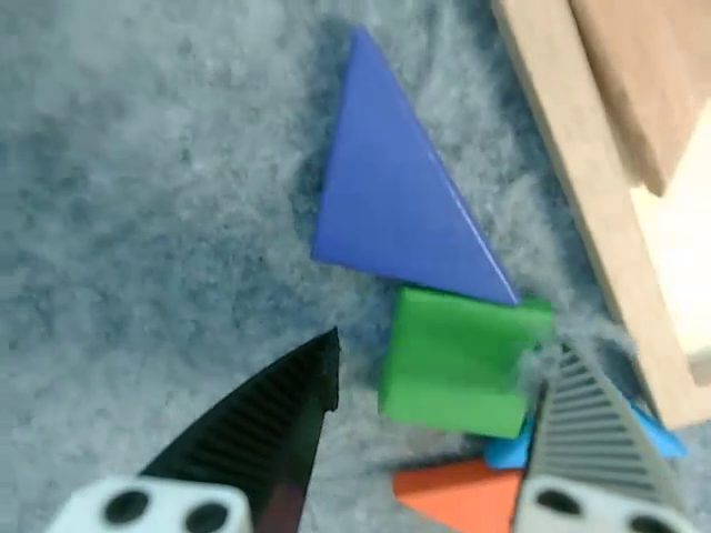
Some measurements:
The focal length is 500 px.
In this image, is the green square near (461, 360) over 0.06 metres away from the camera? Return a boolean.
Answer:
true
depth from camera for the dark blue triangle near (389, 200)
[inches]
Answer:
The dark blue triangle near (389, 200) sits about 4.0 inches away.
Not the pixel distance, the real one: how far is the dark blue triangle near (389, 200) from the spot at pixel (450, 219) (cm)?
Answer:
Looks like 1.3 centimetres.
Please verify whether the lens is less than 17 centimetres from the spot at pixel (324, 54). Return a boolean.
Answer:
true
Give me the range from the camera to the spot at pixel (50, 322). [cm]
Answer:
12.9 centimetres, roughly.
